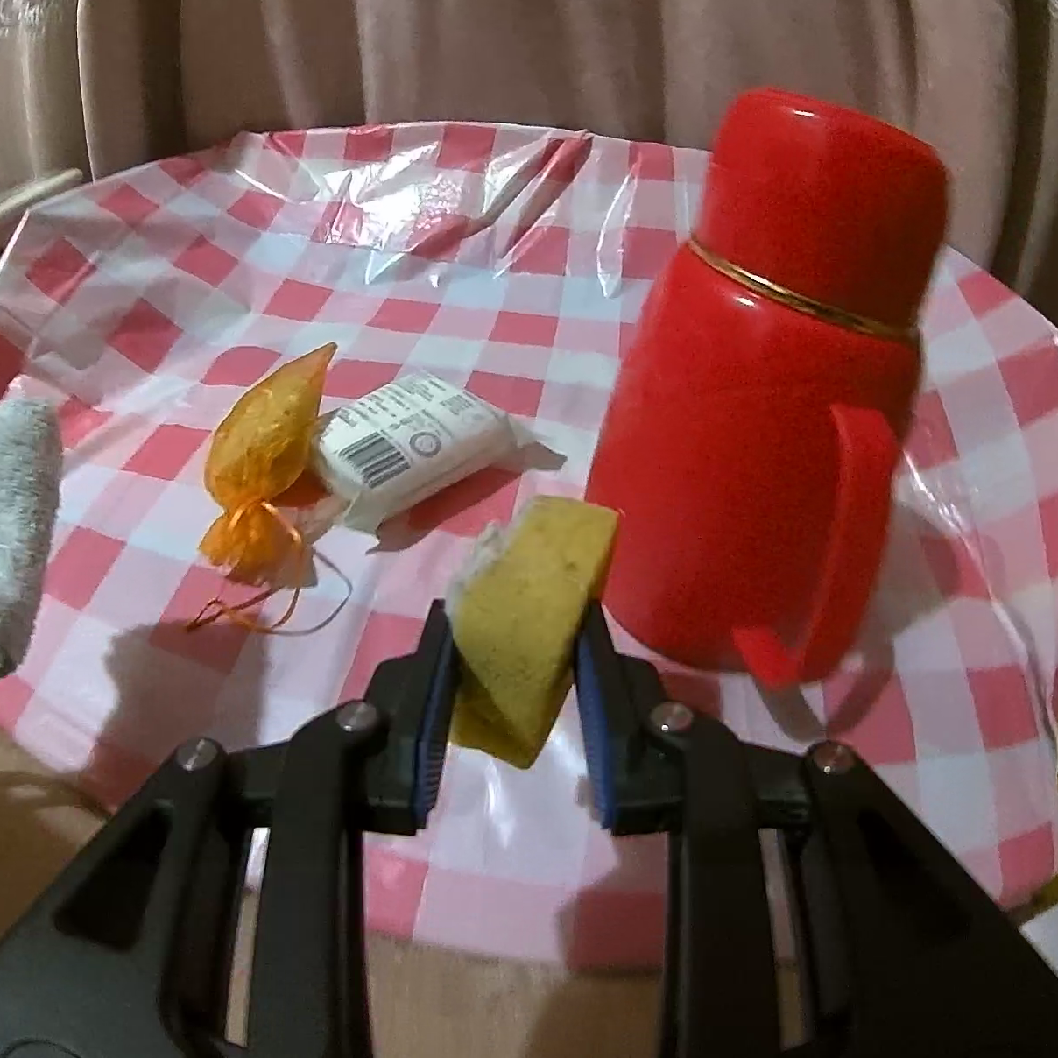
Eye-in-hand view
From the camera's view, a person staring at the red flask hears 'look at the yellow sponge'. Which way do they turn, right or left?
left

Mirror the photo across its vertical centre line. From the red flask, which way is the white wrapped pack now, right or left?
right

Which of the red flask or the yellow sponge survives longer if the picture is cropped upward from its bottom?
the red flask

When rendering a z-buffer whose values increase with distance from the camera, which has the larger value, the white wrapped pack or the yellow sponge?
the white wrapped pack

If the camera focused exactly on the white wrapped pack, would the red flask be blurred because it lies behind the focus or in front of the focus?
in front of the focus

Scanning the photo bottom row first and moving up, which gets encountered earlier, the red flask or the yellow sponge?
the yellow sponge

